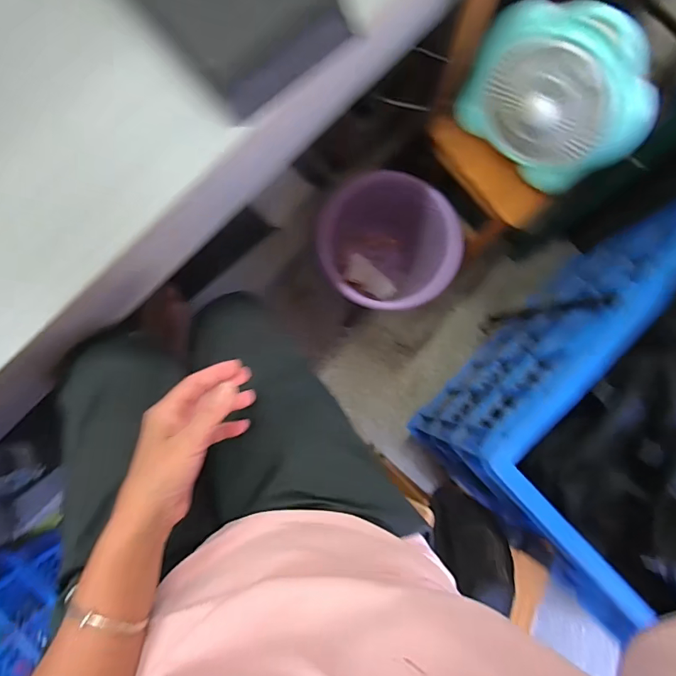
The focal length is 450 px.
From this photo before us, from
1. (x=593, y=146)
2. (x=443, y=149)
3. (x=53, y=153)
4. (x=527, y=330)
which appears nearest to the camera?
(x=53, y=153)

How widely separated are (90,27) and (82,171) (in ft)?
0.440

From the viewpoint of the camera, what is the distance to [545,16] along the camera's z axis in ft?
1.883

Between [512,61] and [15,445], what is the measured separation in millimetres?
1044

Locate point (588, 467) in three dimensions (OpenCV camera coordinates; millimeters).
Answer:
(307, 158, 556)

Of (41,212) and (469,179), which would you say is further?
(469,179)

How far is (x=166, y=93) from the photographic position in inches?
17.29

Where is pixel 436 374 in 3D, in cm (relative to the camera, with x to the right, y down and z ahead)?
(26.9, 10.1, 123.2)

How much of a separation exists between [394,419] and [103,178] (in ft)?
2.834

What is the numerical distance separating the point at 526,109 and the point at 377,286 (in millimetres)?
566

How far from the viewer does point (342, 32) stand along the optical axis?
443 mm

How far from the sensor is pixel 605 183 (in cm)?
89.3

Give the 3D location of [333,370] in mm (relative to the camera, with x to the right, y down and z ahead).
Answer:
(-13, 85, 1150)

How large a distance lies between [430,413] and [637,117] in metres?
0.617

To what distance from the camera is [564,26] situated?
1.857 feet

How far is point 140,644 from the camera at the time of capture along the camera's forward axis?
0.350 metres

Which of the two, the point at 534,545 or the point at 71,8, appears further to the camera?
the point at 534,545

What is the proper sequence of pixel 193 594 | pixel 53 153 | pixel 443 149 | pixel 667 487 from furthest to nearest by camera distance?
pixel 443 149 → pixel 667 487 → pixel 53 153 → pixel 193 594

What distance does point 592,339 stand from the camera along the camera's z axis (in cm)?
63.2

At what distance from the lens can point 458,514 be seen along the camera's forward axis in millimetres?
704

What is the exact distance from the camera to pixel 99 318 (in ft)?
1.545

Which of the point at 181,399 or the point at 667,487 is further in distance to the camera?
the point at 667,487

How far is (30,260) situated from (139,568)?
0.927 feet
